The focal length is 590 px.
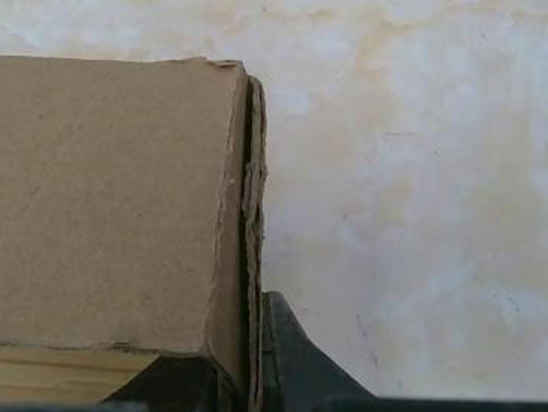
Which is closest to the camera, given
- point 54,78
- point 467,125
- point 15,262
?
point 15,262

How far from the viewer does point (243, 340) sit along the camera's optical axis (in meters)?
0.097

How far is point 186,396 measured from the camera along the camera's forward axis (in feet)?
0.269

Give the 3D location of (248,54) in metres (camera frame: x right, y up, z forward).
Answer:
(-0.013, 0.078, 0.308)

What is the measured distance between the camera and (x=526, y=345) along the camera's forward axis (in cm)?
24.9

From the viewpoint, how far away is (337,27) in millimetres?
309

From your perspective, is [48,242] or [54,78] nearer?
[48,242]

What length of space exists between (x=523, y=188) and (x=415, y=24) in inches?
3.94

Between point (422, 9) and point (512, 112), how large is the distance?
0.233ft

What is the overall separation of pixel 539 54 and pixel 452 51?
4.2cm

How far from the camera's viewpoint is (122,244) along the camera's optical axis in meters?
0.084

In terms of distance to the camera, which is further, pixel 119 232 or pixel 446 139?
pixel 446 139

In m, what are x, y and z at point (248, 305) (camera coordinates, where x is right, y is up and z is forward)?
(-0.005, -0.018, 0.103)

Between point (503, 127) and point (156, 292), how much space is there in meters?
0.243

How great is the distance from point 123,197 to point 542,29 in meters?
0.275

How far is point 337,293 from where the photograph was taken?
26.3cm

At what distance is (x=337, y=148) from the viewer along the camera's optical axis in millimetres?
286

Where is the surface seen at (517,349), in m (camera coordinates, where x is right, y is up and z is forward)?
(0.103, -0.061, 0.249)

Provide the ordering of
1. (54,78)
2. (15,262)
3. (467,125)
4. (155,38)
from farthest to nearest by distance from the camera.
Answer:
(155,38) → (467,125) → (54,78) → (15,262)

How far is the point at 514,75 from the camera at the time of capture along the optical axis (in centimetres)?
29.1

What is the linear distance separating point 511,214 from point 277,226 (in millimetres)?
107

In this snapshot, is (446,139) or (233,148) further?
(446,139)

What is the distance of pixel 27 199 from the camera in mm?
89
